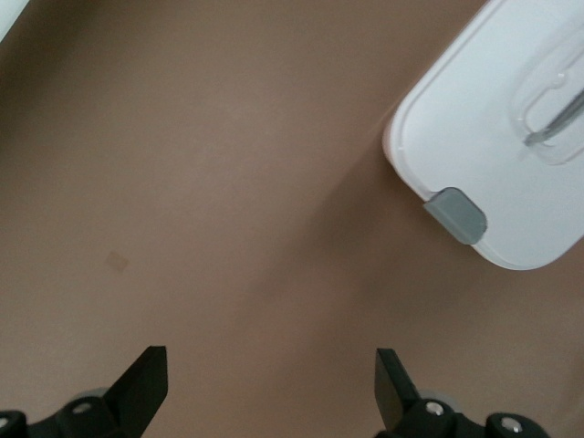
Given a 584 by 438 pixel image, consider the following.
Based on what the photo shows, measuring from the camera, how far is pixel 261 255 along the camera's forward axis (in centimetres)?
50.5

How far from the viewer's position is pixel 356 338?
53.7 centimetres

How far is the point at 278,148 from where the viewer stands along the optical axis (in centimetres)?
47.4

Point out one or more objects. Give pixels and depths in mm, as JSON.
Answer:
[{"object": "box", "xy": [494, 137], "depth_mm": 337}]

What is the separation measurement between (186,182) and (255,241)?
0.404 ft

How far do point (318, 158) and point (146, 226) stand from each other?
25.7cm

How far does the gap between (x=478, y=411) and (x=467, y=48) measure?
55.4 cm

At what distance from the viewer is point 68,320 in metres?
0.519

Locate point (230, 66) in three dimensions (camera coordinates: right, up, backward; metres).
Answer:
(-0.083, 0.201, -0.451)

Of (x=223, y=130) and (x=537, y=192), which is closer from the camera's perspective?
(x=537, y=192)

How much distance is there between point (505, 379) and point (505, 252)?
327 mm

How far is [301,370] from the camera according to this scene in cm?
54.6

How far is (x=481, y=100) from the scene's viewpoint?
1.081ft

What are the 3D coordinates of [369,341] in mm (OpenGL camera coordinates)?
(113, -181, -538)

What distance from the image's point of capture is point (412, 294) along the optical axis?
52.3 cm

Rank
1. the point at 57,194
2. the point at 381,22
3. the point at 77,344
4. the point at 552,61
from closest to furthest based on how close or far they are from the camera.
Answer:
1. the point at 552,61
2. the point at 381,22
3. the point at 57,194
4. the point at 77,344

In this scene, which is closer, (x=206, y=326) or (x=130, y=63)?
(x=130, y=63)

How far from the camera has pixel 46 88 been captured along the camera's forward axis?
17.74 inches
